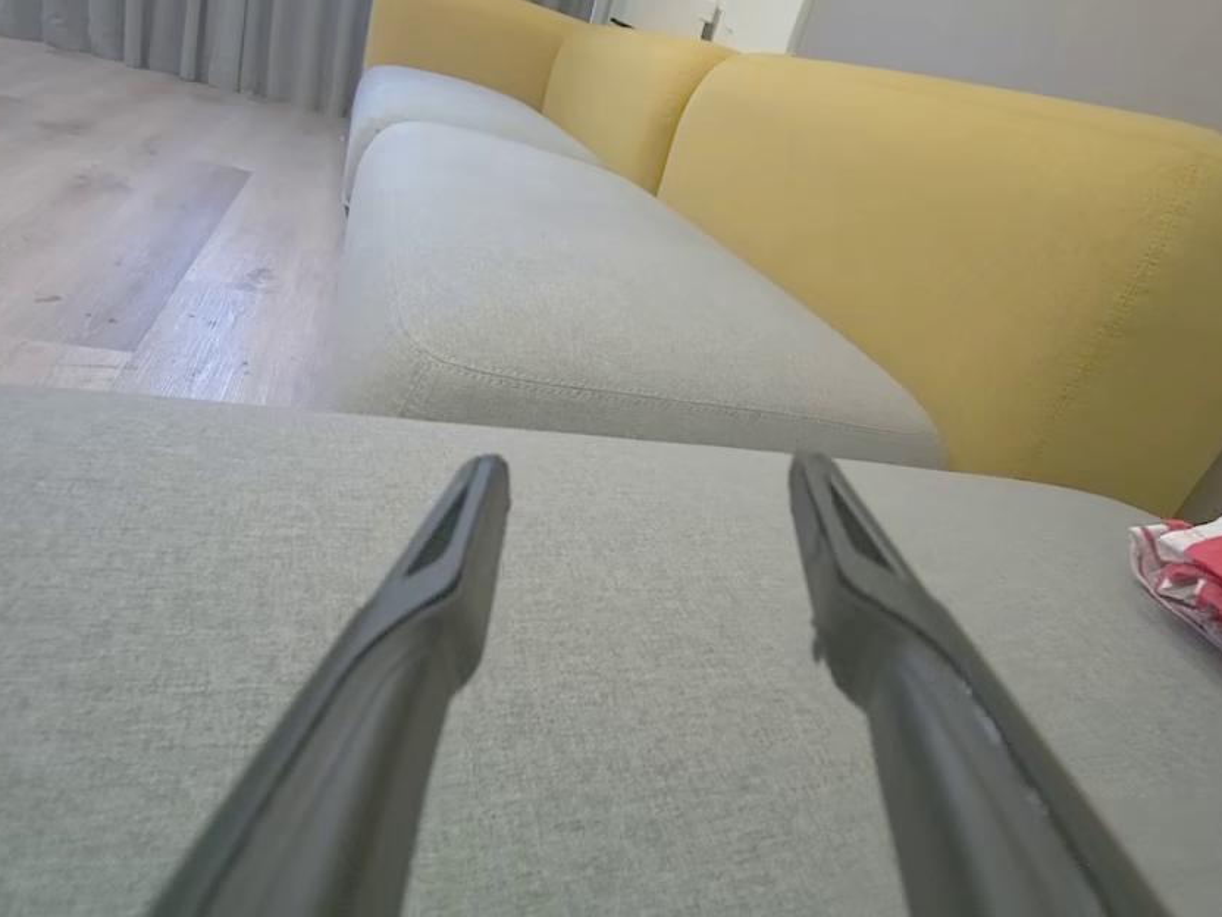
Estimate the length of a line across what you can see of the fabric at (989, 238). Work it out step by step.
True span ~ 41.7 cm
Endpoints: (946, 447), (1020, 93)
Span in the image = sqrt((1020 - 946)**2 + (447 - 93)**2) = 362 px
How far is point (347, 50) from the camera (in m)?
3.043
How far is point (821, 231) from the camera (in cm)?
102.7
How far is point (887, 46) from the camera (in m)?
1.439
